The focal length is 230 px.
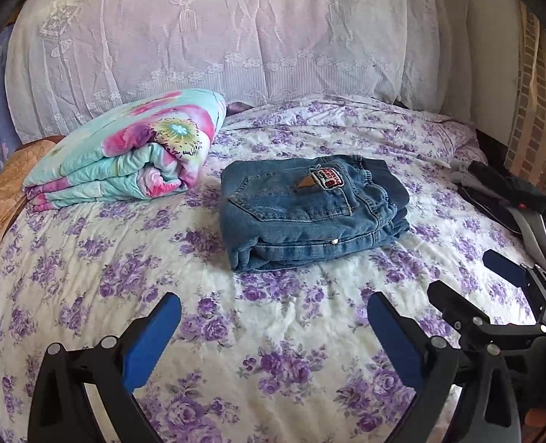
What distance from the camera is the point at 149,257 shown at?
0.735 feet

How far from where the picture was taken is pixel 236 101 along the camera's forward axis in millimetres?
635

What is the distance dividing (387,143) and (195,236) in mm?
629

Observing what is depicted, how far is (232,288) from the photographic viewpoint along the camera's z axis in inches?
8.48

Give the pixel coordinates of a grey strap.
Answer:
(527,230)

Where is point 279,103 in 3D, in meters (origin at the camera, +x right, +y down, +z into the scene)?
(0.020, -0.357, 0.618)

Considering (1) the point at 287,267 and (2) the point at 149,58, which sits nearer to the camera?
(1) the point at 287,267

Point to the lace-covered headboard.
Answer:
[238, 51]

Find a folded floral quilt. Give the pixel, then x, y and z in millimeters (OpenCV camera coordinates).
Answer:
(127, 162), at (-210, -88, 273)

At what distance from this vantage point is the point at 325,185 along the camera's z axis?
25.8 centimetres

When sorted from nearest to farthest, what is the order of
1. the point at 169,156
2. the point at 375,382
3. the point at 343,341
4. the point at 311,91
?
the point at 375,382 < the point at 343,341 < the point at 169,156 < the point at 311,91

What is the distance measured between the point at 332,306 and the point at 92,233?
33.1 centimetres

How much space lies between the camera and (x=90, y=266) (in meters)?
0.206

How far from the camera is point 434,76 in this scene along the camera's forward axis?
1.845 ft

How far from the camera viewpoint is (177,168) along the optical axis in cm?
31.8

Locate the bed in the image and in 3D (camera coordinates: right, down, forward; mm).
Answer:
[238,339], at (-29, 99, 172)

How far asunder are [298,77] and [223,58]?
0.788 feet

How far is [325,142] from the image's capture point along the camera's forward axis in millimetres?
589

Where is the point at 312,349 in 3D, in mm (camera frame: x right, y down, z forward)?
(34, 111, 173)

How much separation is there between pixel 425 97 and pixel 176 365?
101.9cm

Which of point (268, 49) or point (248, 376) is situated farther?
point (268, 49)
